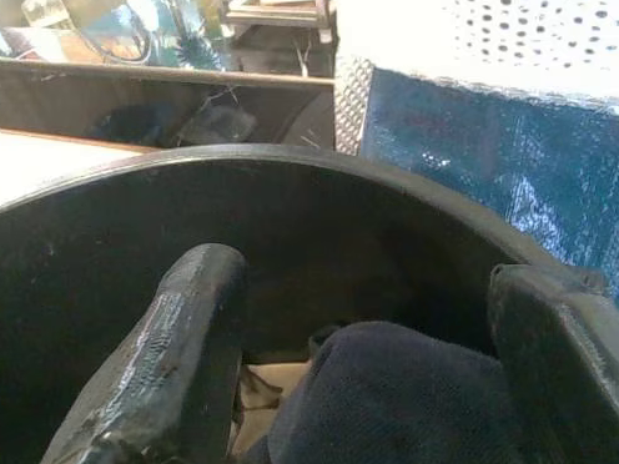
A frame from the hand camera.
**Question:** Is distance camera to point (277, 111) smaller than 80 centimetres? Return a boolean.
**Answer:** True

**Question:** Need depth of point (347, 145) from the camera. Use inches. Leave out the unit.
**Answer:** 16.3

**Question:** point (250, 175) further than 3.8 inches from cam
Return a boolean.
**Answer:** True

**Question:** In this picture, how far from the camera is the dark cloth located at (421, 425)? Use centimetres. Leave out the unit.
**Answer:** 10.5

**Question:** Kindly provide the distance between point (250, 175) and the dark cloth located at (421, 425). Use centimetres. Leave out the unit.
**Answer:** 14.5

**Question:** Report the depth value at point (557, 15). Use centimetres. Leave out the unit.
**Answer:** 20.5

